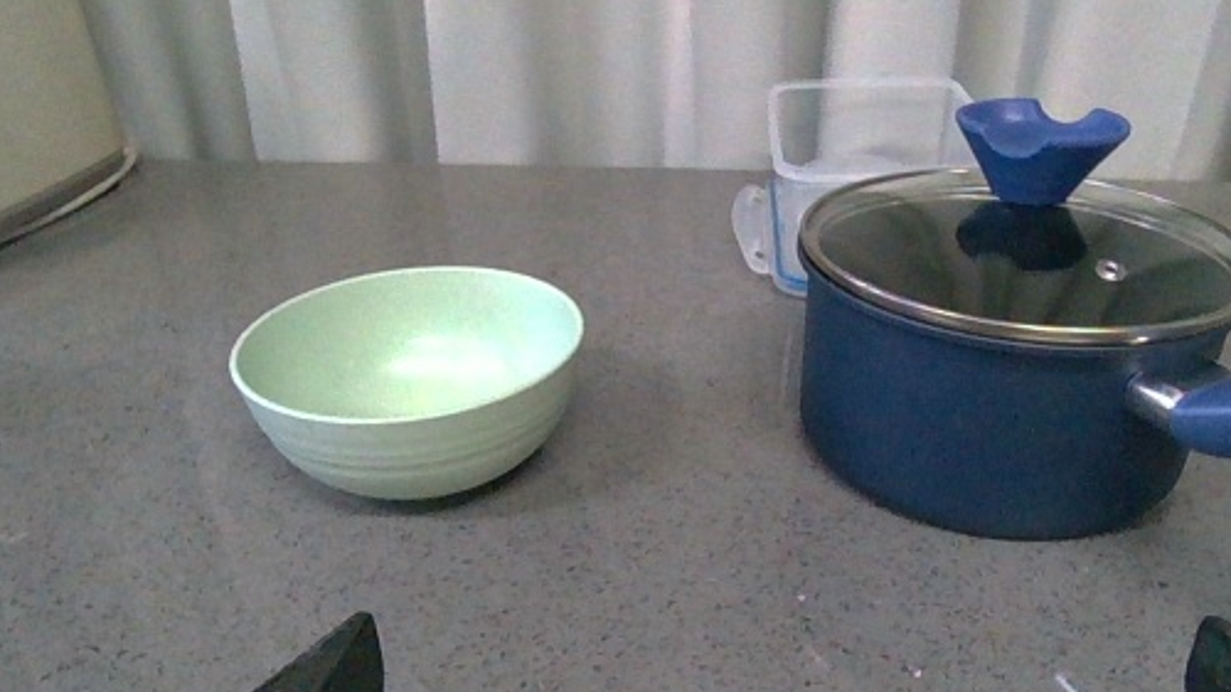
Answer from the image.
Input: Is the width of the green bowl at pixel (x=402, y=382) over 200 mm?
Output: no
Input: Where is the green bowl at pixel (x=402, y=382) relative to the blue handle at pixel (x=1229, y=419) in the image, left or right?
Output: left
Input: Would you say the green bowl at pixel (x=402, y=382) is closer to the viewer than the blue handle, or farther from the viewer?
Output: farther
